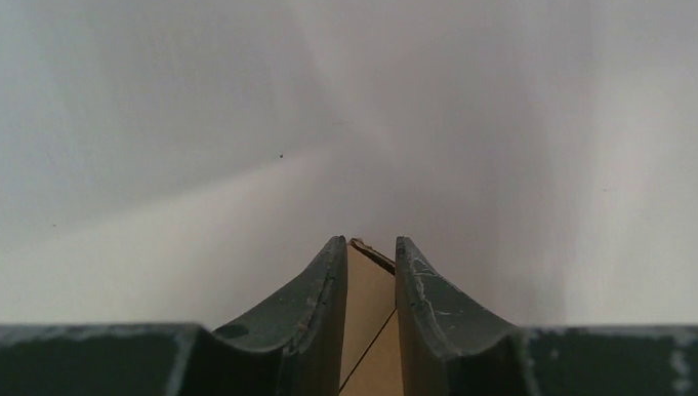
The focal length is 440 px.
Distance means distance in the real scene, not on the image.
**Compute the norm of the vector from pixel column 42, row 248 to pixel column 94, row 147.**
4.0 centimetres

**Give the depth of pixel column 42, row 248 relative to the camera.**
16.1 centimetres

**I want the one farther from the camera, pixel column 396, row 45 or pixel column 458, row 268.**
pixel column 458, row 268

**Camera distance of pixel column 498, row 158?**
22.4 centimetres

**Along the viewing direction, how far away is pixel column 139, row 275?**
17.4 centimetres

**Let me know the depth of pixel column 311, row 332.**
7.3 centimetres

